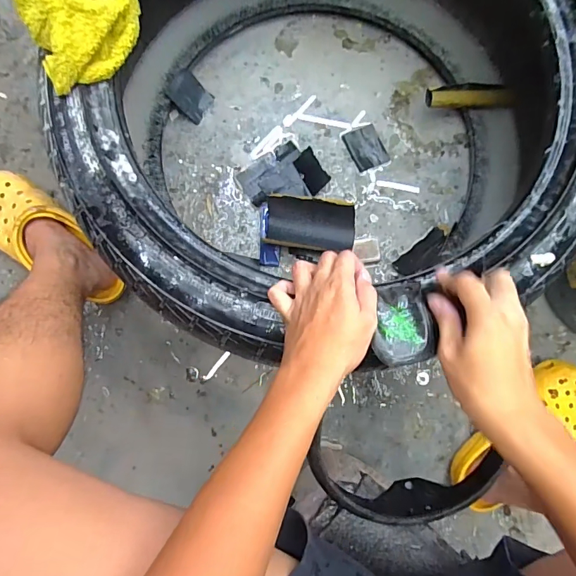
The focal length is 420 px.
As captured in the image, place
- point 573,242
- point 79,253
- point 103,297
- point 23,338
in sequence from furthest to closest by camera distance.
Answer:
1. point 103,297
2. point 79,253
3. point 573,242
4. point 23,338

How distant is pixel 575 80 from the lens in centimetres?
47.7

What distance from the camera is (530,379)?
31.0 centimetres

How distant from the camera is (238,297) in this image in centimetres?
41.8

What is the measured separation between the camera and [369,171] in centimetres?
70.6

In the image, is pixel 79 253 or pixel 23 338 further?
pixel 79 253

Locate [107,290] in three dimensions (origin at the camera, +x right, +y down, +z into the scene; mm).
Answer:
(-277, 3, 641)

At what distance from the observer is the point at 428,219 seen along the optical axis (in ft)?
2.30

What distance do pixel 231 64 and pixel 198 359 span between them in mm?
511

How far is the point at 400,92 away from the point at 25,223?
63.7cm

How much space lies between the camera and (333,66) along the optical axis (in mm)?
737

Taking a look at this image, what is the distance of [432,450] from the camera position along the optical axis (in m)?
0.65

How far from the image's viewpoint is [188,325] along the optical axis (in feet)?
1.42

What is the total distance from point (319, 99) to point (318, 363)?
1.819ft

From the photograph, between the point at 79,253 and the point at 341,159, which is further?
the point at 341,159

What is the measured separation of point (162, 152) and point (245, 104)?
0.17 meters

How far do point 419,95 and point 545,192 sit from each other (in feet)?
1.20

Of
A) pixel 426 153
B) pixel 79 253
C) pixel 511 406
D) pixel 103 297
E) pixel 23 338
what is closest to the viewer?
pixel 511 406

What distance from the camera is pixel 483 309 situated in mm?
321

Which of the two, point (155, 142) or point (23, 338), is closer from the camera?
point (23, 338)

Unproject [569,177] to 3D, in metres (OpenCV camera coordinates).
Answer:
(0.306, -0.120, 0.454)

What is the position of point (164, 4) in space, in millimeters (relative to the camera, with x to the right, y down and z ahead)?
(-200, -460, 677)

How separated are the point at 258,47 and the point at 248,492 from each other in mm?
724
